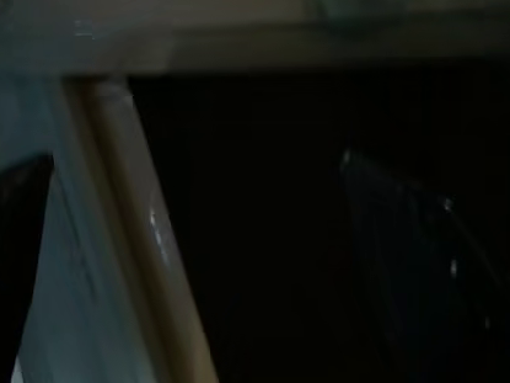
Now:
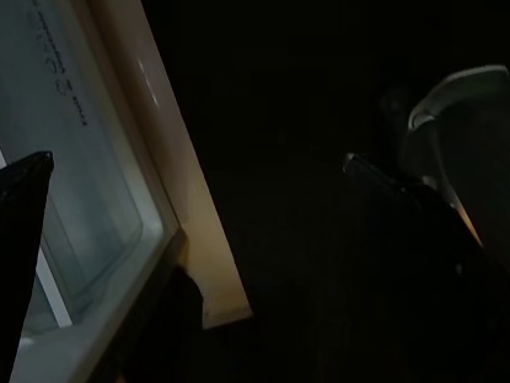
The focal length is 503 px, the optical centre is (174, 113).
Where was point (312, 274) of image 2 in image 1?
out of view
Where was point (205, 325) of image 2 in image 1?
out of view
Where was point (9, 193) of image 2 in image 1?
on the gripper
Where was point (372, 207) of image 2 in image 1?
on the gripper
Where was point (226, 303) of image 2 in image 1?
out of view
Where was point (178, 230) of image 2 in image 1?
out of view
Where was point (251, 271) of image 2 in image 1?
out of view
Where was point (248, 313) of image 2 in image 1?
out of view
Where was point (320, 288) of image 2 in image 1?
out of view
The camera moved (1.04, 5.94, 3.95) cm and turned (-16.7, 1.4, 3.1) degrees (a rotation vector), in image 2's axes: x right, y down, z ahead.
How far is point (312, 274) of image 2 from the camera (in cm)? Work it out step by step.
Match in image 1: out of view, so can't triangulate
Depth ≈ 67.6 cm
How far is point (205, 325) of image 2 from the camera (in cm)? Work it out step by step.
Match in image 1: out of view, so can't triangulate
Depth ≈ 69.0 cm
